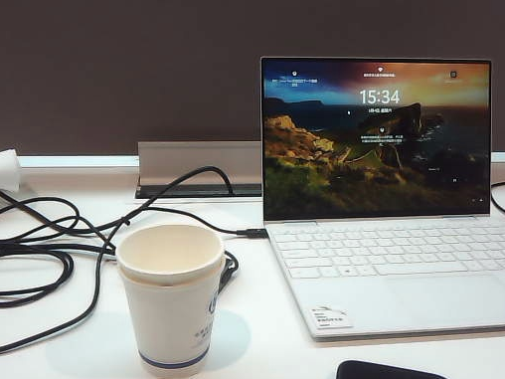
The real width of the paper cup is roughly 0.064 metres.
Physically, the paper cup is about 0.104 metres in length.
